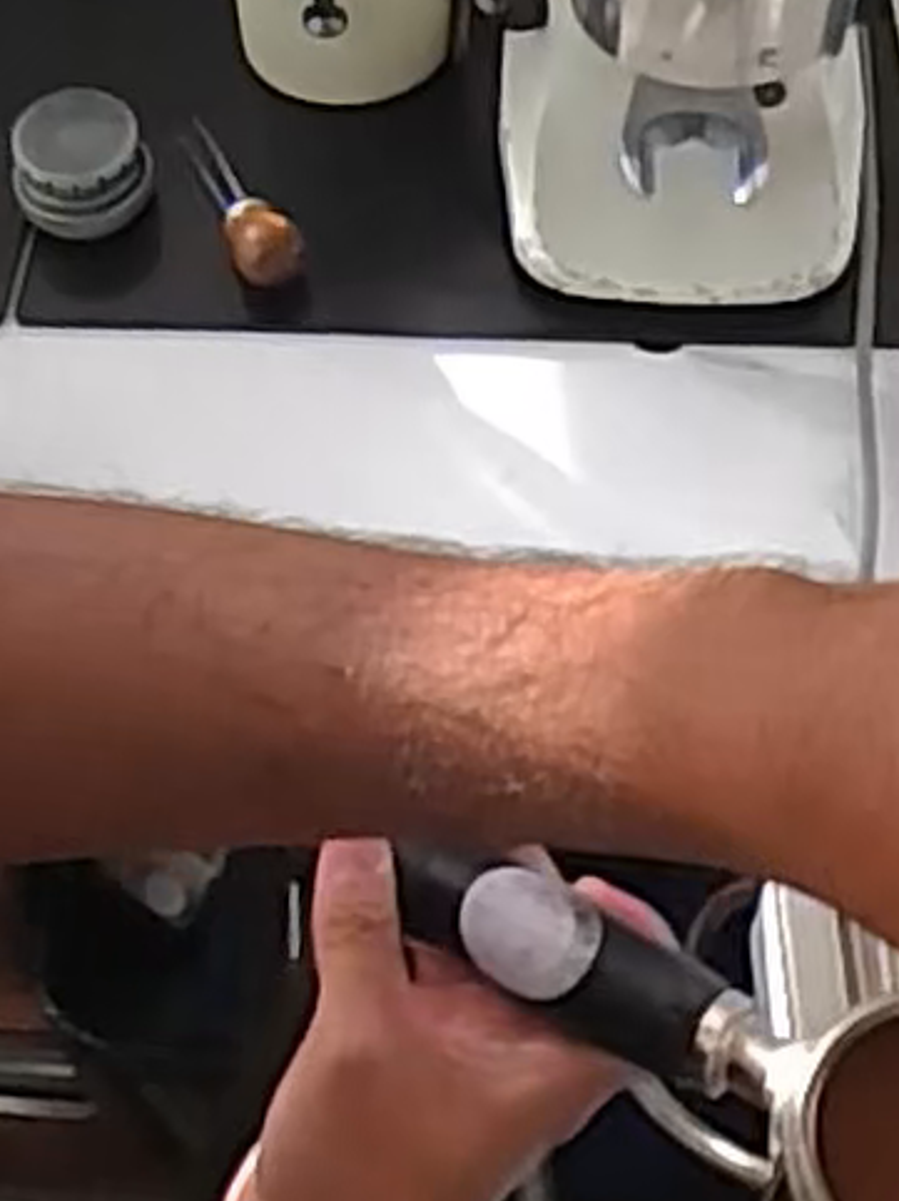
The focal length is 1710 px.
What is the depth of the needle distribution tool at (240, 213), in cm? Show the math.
Edges: (199, 120), (267, 290)
Real size across the line of sight ≈ 9.2 cm
Apparent size = √((267 − 199)² + (290 − 120)²) = 183 px
Distance = focal length × real size ÷ apparent size = 1710 × 9.2 ÷ 183 = 86.0 cm
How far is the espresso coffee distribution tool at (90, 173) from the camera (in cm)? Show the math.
Edges: (81, 86), (81, 242)
Real size across the line of sight ≈ 7.9 cm
Apparent size = 242 − 86 = 156 px
Distance = focal length × real size ÷ apparent size = 1710 × 7.9 ÷ 156 = 86.6 cm
